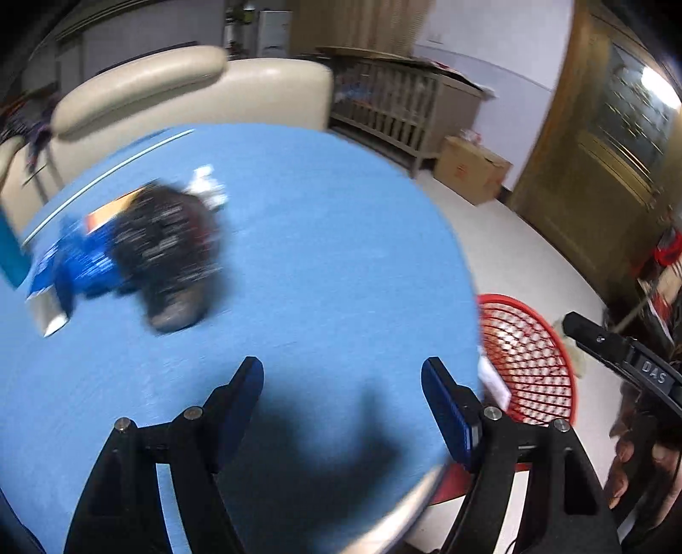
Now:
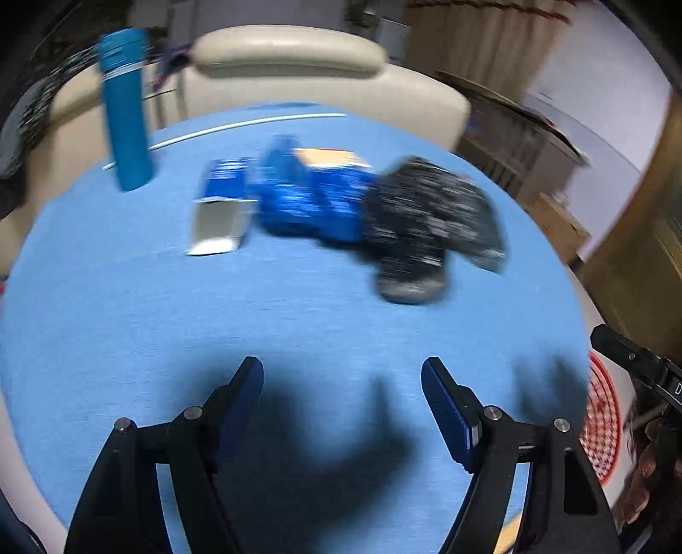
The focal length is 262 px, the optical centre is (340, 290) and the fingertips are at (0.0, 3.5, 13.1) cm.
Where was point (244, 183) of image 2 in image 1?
[53, 268]
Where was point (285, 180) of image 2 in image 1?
[78, 252]
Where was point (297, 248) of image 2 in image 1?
[103, 303]
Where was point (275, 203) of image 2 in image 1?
[71, 278]
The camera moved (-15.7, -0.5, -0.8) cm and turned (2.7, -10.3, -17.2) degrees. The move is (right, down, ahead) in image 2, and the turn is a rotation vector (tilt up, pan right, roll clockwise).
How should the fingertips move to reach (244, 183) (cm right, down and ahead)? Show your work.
Same point in image 1: (53, 268)
Lens distortion: too large to triangulate
Depth by eye: about 18.5 cm
Right of the camera: about -7.6 cm
Down from the camera: about -8.6 cm
From the fingertips = (right, down, depth) - fingertips = (-7.6, -8.6, 18.5) - (0.0, 3.5, 13.1) = (-7.6, -12.1, 5.4) cm
Between the fingers? no
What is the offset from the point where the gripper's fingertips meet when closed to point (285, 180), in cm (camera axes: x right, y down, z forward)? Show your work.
Same point in image 1: (78, 252)
Lens distortion: too large to triangulate
Depth by eye: about 20.5 cm
Right of the camera: about -4.7 cm
Down from the camera: about -9.3 cm
From the fingertips = (right, down, depth) - fingertips = (-4.7, -9.3, 20.5) - (0.0, 3.5, 13.1) = (-4.7, -12.8, 7.4) cm
Between the fingers? no
